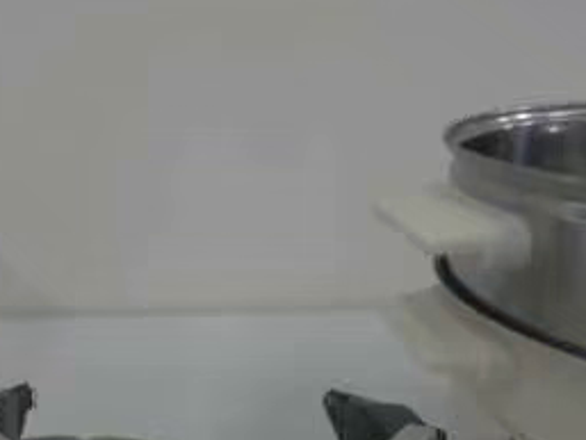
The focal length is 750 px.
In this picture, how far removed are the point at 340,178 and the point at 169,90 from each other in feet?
0.588

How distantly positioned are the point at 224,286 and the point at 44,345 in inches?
7.18

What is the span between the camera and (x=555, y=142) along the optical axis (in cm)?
49.7

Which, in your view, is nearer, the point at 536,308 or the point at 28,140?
the point at 536,308

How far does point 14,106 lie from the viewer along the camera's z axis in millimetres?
668

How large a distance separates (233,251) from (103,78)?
0.205 m

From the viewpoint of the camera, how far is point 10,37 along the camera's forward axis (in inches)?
25.68

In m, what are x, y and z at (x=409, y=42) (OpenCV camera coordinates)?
(0.099, -0.158, 0.696)

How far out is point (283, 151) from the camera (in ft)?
2.325

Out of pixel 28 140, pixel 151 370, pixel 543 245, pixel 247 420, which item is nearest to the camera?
pixel 543 245

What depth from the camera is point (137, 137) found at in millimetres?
689

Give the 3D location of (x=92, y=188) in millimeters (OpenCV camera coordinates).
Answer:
(-192, -31, 696)

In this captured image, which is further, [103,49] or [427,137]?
[427,137]

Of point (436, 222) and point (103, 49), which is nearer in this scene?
point (436, 222)

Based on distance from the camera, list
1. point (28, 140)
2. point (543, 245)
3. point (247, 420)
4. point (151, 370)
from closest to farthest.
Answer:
point (543, 245), point (247, 420), point (151, 370), point (28, 140)

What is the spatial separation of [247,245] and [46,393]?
24.0 centimetres

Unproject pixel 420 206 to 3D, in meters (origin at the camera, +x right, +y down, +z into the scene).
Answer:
(0.059, -0.007, 0.378)

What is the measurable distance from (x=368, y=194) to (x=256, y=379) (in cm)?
21.5

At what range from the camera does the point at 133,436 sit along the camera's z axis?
1.748 ft

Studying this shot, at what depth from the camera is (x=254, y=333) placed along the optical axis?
0.687 m

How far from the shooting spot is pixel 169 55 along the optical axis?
67.4 cm

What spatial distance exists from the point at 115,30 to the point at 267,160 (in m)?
0.184

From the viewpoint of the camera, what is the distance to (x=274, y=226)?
28.55 inches
